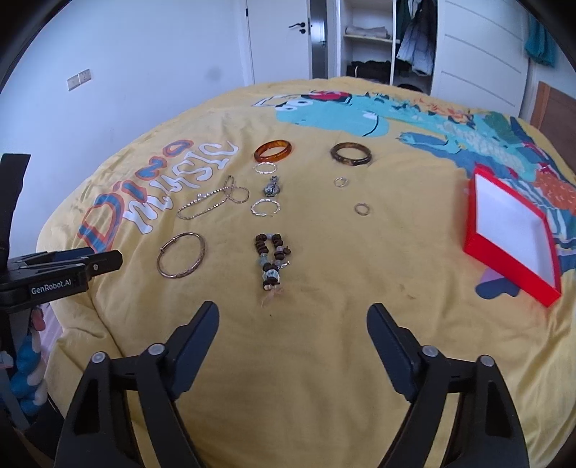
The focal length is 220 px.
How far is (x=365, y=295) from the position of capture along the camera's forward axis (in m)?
0.209

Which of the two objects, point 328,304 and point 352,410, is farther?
point 328,304

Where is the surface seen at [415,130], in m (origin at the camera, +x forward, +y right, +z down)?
(0.476, 0.330, -0.311)

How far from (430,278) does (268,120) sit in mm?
531

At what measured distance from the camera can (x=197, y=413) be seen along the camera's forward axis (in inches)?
5.37

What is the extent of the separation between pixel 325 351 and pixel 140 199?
0.376 metres

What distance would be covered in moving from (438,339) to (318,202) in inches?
9.04

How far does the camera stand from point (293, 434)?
129 mm

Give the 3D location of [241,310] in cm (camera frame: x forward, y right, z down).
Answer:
(20.2, -4.9, 6.2)

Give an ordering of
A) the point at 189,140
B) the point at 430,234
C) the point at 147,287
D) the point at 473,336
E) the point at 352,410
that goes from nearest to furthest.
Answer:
the point at 352,410
the point at 473,336
the point at 147,287
the point at 430,234
the point at 189,140

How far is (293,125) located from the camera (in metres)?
0.489

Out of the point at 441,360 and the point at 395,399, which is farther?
the point at 395,399

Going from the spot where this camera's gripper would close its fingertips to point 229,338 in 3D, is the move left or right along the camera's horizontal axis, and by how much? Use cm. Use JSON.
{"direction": "left", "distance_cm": 5.9}

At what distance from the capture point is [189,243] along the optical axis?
26.3cm

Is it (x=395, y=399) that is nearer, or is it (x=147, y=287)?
(x=395, y=399)

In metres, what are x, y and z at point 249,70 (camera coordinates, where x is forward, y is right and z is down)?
(1.818, -0.472, -1.897)

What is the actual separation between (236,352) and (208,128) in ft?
1.904

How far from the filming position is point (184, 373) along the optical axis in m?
0.064

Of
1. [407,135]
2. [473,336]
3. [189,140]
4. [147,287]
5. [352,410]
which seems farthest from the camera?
[189,140]

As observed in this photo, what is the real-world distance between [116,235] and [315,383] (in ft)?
1.131

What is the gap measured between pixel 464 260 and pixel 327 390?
0.228 m

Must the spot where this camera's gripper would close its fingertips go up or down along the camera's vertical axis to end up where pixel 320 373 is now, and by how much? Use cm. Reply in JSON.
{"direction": "down", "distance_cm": 7.0}

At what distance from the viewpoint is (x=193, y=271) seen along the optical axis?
0.234m

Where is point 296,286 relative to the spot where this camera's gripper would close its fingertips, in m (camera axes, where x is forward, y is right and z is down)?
(0.090, 0.002, 0.004)

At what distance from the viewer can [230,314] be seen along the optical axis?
0.200 m

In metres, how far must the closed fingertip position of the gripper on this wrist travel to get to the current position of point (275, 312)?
0.078

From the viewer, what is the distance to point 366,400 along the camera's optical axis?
0.469 feet
